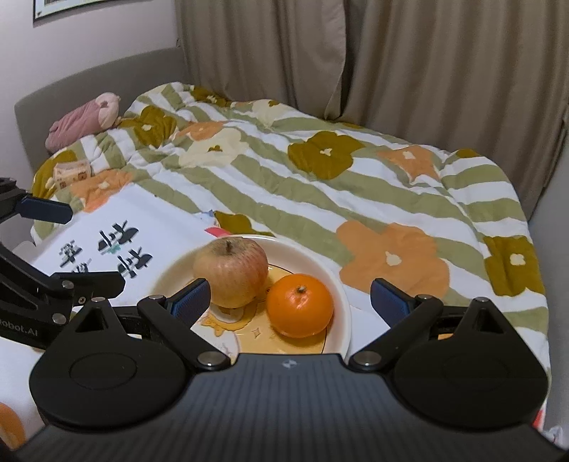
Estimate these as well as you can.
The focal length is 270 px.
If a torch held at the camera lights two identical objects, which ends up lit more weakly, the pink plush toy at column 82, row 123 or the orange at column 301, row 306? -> the pink plush toy
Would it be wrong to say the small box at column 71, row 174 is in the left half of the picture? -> no
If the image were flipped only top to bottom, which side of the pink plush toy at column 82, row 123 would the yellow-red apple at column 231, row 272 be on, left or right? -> right
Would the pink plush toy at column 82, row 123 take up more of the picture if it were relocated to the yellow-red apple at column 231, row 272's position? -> yes
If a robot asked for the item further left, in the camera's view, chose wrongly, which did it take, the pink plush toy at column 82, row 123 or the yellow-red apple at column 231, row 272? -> the yellow-red apple
